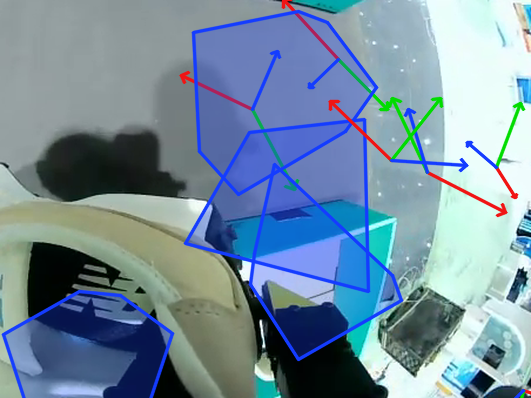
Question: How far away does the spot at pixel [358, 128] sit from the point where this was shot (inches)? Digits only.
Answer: 18.9

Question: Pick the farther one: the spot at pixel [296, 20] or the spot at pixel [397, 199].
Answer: spot at pixel [397, 199]

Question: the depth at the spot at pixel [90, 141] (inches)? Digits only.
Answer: 11.6

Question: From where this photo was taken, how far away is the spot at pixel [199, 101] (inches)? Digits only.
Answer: 13.7

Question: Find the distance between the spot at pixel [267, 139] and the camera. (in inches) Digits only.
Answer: 16.0

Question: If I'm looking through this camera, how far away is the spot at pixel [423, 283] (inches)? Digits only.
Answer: 90.9

